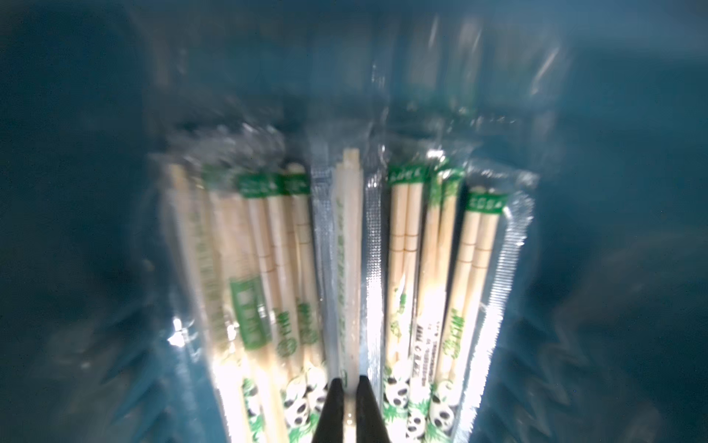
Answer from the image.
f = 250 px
Prompt: What's the camera depth reading for the surface at (347, 216)?
Options: 0.8 inches | 1.7 inches | 3.6 inches
Response: 3.6 inches

Prompt: Estimate the distance between the camera and the surface at (180, 112).
Options: 2.8 inches | 2.0 inches
Response: 2.8 inches

Prompt: How far does the surface at (515, 26) lie from the point of view of this shot?
Options: 2.6 inches | 1.8 inches
Response: 2.6 inches

Prompt: Which has the larger distance to the camera, the surface at (473, 335) or the surface at (297, 47)?
Options: the surface at (297, 47) | the surface at (473, 335)
Response: the surface at (473, 335)

Prompt: Which of the surface at (204, 154) or the surface at (488, 363) is the shorter distance from the camera?
Options: the surface at (488, 363) | the surface at (204, 154)
Response: the surface at (204, 154)

Prompt: Based on this photo, what's the distance between the surface at (347, 216) and the surface at (515, 26)?
Options: 1.9 inches | 2.8 inches
Response: 2.8 inches

